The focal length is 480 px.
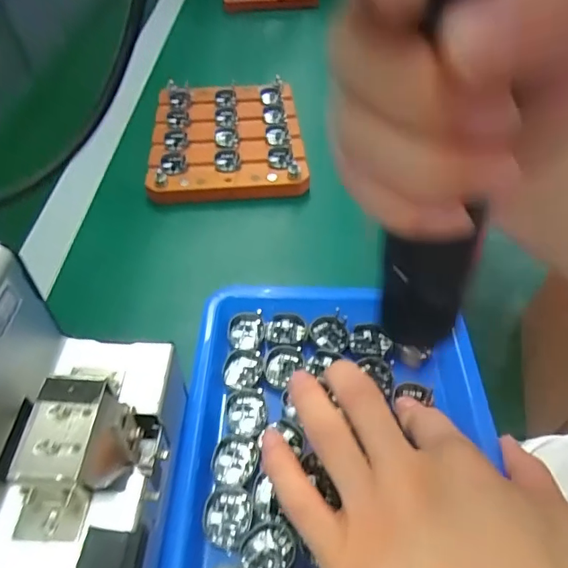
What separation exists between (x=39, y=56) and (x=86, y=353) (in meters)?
1.78

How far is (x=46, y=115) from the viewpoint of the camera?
0.99 meters

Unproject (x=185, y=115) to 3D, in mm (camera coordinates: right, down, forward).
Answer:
(-104, -179, 508)

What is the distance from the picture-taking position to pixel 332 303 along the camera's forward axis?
0.33 m

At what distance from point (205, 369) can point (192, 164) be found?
22.0 cm

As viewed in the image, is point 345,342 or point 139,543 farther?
point 345,342

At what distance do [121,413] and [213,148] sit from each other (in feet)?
1.05

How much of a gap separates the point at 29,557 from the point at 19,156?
1.02 m

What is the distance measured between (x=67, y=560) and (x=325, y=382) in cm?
13.4

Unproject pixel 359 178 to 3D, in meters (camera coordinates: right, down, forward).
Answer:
(0.024, -0.033, 0.151)

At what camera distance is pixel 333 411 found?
0.23 meters

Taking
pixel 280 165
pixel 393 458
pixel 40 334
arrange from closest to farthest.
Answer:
pixel 393 458 → pixel 40 334 → pixel 280 165

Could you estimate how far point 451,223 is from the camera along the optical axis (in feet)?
0.48

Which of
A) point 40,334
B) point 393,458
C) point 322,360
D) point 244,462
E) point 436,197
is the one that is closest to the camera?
point 436,197

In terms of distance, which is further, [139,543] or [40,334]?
[40,334]

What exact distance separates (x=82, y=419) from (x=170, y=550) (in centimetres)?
9.2

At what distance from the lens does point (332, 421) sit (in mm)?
223

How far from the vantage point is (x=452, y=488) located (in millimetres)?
193

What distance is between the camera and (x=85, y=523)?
18.3 centimetres

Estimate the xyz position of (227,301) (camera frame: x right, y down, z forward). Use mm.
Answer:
(-39, 12, 331)

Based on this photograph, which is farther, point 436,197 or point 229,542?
point 229,542

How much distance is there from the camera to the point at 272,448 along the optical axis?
223 millimetres

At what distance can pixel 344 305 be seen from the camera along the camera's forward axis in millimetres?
332
